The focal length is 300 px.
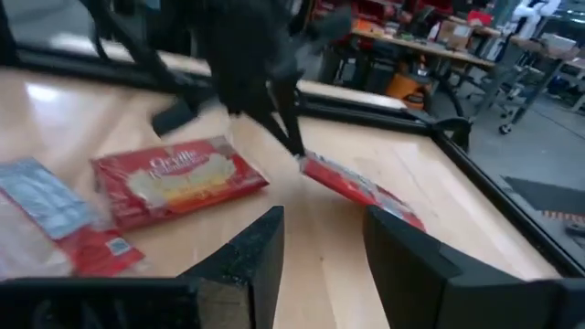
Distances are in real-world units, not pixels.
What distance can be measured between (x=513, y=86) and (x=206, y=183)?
159.75 inches

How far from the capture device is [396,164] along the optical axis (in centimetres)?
45.7

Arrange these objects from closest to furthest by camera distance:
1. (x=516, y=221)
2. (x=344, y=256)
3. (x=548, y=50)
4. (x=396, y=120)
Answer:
(x=344, y=256) < (x=516, y=221) < (x=396, y=120) < (x=548, y=50)

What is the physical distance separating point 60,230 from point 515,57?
376.9 centimetres

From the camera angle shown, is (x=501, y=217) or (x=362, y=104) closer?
(x=501, y=217)

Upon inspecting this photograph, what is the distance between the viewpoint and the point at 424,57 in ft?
9.348

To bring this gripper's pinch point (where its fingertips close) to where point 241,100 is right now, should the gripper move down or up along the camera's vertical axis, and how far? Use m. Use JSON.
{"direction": "up", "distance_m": 0.072}

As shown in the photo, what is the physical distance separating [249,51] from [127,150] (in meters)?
0.203

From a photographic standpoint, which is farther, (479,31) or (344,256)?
(479,31)

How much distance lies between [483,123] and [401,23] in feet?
5.078

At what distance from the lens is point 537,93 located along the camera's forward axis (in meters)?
3.199

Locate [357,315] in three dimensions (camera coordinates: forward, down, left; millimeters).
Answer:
(238, 120, -52)

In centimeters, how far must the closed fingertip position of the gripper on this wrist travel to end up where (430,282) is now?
5.0

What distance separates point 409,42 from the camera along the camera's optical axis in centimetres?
268.6

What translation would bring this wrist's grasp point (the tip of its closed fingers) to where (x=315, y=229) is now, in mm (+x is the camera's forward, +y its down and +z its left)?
(195, 46, -12)

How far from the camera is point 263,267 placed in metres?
0.069

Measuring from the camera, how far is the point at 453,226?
0.368 metres

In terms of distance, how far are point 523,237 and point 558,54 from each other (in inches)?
137.24

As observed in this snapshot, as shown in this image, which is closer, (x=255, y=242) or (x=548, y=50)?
(x=255, y=242)

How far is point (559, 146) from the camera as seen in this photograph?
339.9 cm

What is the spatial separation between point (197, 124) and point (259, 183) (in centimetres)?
14.7

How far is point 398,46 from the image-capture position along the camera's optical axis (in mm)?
2697

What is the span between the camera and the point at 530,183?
2.452 meters

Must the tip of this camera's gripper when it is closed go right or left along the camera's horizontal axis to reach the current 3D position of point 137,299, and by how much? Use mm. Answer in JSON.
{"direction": "left", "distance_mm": 29}

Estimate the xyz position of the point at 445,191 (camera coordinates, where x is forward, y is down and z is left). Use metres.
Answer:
(0.431, 0.036, -0.221)

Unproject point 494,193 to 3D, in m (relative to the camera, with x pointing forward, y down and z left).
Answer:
(0.435, 0.039, -0.297)

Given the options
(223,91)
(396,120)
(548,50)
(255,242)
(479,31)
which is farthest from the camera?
(479,31)
